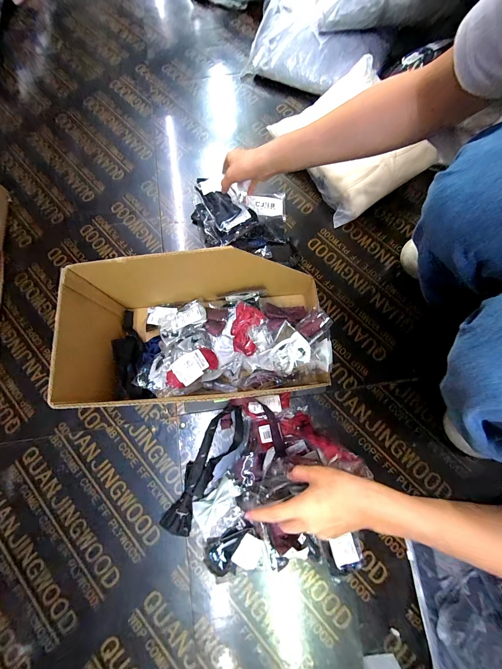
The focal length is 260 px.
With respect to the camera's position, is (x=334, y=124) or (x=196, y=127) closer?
(x=334, y=124)

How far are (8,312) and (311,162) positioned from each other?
0.700 meters

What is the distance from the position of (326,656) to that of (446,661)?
0.555 feet

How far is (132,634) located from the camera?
44.8 cm

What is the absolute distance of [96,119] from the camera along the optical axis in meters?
0.699

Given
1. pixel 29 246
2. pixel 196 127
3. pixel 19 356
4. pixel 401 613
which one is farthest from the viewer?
pixel 196 127

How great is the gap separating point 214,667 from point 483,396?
0.577 m

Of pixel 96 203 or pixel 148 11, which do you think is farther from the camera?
pixel 148 11

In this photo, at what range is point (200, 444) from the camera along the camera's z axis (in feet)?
1.677

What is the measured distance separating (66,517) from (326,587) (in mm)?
474

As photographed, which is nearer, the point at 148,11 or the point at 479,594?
the point at 479,594

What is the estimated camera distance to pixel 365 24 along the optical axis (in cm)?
60.2

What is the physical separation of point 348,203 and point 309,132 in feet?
0.713

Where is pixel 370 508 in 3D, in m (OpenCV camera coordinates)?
(0.134, 0.194, 0.307)

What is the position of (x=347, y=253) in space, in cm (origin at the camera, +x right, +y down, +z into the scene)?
(21.8, -18.7, 60.0)

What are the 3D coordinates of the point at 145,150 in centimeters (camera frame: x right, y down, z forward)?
(-28.1, -49.2, 68.3)

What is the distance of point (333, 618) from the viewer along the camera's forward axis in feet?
1.470

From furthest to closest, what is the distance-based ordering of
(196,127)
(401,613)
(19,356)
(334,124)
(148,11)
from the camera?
1. (148,11)
2. (196,127)
3. (19,356)
4. (401,613)
5. (334,124)

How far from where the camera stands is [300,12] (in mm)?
638

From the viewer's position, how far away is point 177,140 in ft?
2.219

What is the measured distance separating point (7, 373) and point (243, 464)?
0.528 m

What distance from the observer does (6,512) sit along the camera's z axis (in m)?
0.490

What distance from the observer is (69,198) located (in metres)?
0.635
